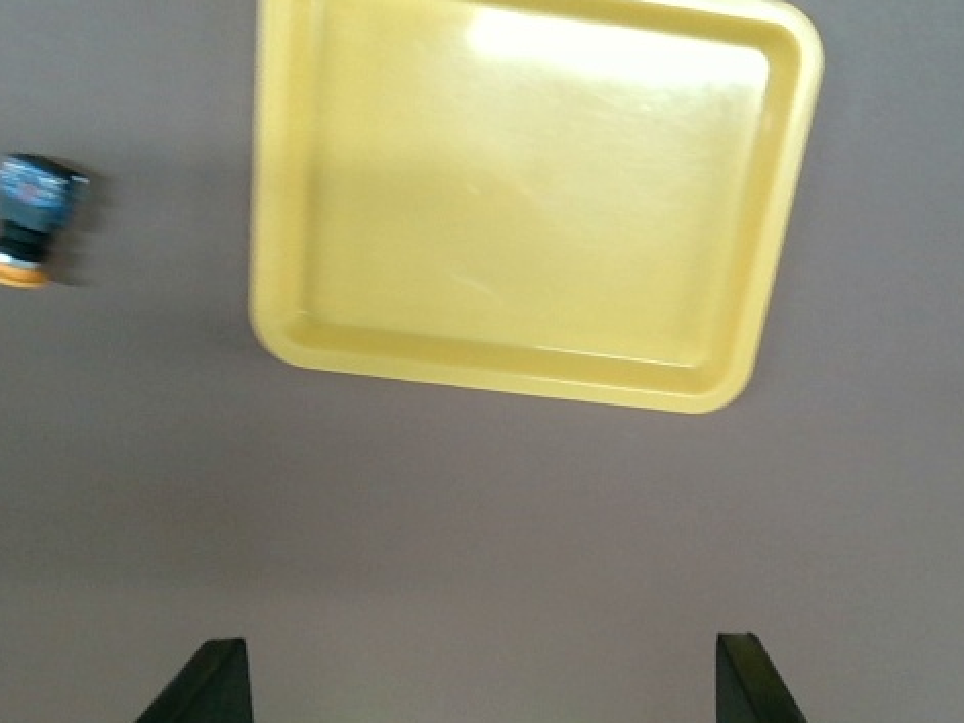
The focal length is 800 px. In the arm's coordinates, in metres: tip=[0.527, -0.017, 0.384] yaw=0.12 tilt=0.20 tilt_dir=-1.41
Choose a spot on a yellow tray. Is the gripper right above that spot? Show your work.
Yellow tray: pixel (529, 164)
Where the gripper would land: (508, 268)
Offset right in the image: about 0.015 m
Offset up in the image: about 0.068 m
Image right, in the arm's axes = (cos(yaw), sin(yaw)) = (cos(0.12), sin(0.12)) = (0.993, 0.120)
Image up, in the arm's axes = (-sin(yaw), cos(yaw)) = (-0.120, 0.993)
Move = offset right * image right + offset up * image up = 0.015 * (0.993, 0.120) + 0.068 * (-0.120, 0.993) = (0.007, 0.069) m
New position = tip + move = (0.527, -0.017) + (0.007, 0.069) = (0.534, 0.052) m
Distance to move = sqrt(0.007^2 + 0.069^2) = 0.069 m
Lined up (within 0.02 m)? 0.069 >= 0.02, so no
